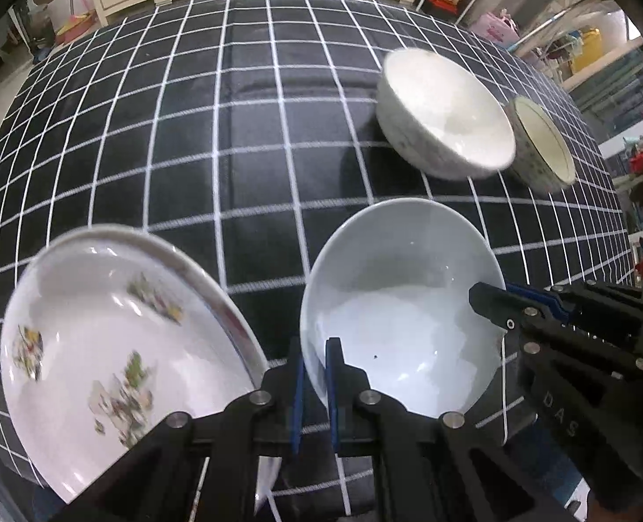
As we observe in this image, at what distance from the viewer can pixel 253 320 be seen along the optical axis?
168 millimetres

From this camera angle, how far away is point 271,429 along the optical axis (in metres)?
0.066

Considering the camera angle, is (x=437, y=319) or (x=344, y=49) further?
(x=344, y=49)

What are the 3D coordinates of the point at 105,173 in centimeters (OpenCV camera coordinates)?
(-17.9, -7.6, 16.3)

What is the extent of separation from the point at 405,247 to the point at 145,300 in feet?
0.539

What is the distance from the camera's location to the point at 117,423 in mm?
124

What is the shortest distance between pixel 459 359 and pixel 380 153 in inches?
6.61

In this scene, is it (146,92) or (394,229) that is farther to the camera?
(146,92)

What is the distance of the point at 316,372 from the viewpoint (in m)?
0.112

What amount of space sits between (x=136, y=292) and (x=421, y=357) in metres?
0.188

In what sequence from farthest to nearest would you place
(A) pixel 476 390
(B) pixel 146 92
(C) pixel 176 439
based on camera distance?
(B) pixel 146 92
(A) pixel 476 390
(C) pixel 176 439

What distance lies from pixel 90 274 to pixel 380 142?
24.4 centimetres

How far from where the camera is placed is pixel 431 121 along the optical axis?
211 mm

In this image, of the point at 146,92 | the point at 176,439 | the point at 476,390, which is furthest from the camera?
the point at 146,92

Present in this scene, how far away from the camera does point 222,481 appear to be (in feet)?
0.140

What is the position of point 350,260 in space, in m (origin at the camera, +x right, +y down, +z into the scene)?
(0.015, 0.000, 0.140)

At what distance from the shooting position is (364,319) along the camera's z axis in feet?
0.515

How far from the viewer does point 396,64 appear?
0.552 feet

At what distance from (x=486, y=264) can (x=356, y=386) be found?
10.9cm

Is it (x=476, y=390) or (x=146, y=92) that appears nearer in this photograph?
(x=476, y=390)

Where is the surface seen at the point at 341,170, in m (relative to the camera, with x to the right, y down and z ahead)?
(0.016, -0.070, 0.200)

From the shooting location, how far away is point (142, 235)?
13.2 cm

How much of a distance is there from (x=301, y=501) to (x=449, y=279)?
7.75 inches
